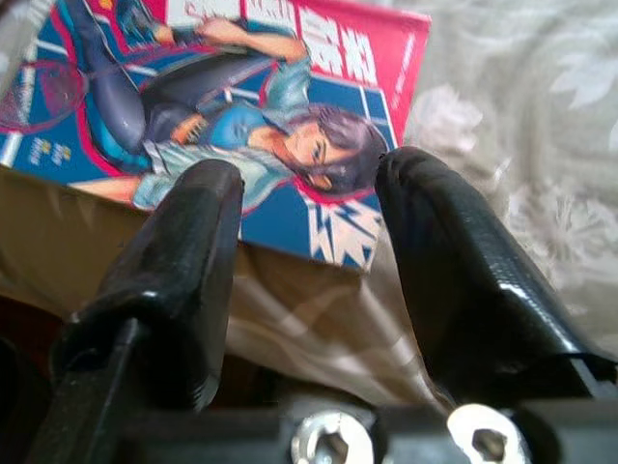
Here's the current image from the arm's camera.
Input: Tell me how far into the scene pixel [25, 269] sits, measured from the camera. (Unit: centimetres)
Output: 21.7 cm
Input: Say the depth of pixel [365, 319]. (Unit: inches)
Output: 7.7 in
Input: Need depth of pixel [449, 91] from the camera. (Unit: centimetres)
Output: 21.4 cm
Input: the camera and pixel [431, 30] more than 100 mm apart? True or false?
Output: true
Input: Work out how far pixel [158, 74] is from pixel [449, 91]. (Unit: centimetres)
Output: 15.8 cm
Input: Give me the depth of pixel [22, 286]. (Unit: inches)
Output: 8.5 in
